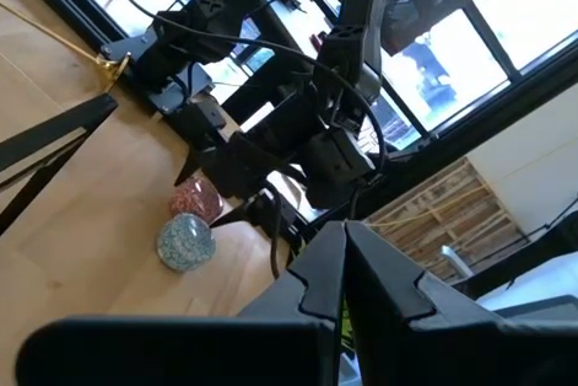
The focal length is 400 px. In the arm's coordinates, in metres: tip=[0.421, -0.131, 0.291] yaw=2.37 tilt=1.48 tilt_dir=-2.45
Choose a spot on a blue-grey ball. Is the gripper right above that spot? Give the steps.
Blue-grey ball: at (184, 242)
Spot straight below the gripper: below the image
Offset right in the image ≈ 0.067 m
Offset up in the image ≈ 0.254 m
Image right, in the arm's axes = (cos(yaw), sin(yaw)) = (cos(2.37), sin(2.37)) = (-0.717, 0.697)
Image up, in the arm's axes = (-sin(yaw), cos(yaw)) = (-0.697, -0.717)
Move = offset right · image right + offset up · image up = 0.067 · (-0.717, 0.697) + 0.254 · (-0.697, -0.717) = (-0.225, -0.135) m
New position = tip + move = (0.421, -0.131) + (-0.225, -0.135) = (0.196, -0.266) m
Distance to move = √((-0.225)² + (-0.135)²) = 0.262 m
Lined up (within 0.02 m)? 0.262 ≥ 0.02, so no
